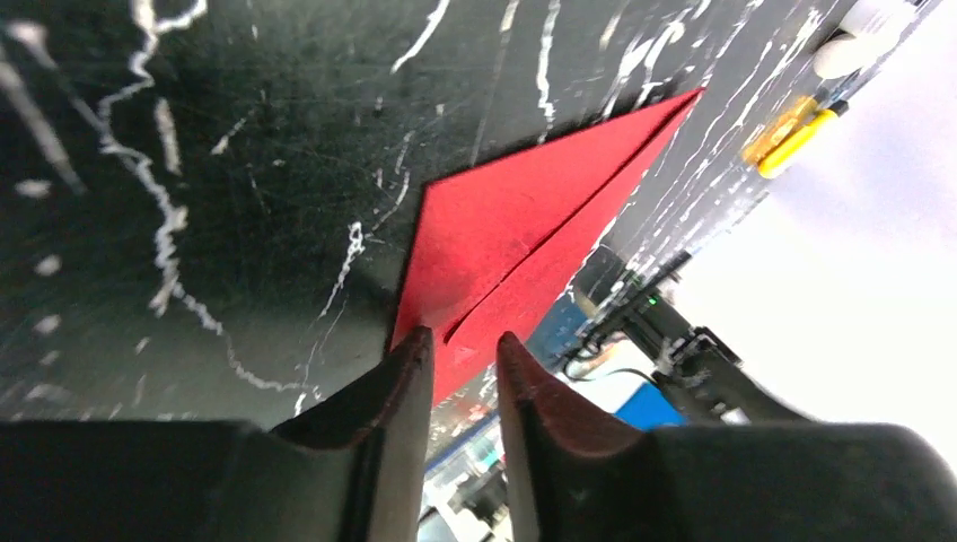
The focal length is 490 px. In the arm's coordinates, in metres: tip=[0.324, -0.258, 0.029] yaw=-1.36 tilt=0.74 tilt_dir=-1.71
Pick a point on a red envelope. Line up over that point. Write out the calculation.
Red envelope: pixel (516, 217)
Going straight down, the gripper lands at: (443, 313)
Gap right in the image ~ 0.026 m
Gap up in the image ~ 0.030 m
Image right, in the arm's axes = (cos(yaw), sin(yaw)) = (cos(-1.36), sin(-1.36)) = (0.209, -0.978)
Image up, in the arm's axes = (-sin(yaw), cos(yaw)) = (0.978, 0.209)
Move = gap right * image right + gap up * image up = 0.026 * (0.209, -0.978) + 0.030 * (0.978, 0.209) = (0.035, -0.019) m
Target = tip + move = (0.324, -0.258) + (0.035, -0.019) = (0.359, -0.277) m
Distance to move = sqrt(0.035**2 + (-0.019)**2) = 0.040 m
Already lined up (within 0.02 m)? 0.040 >= 0.02, so no
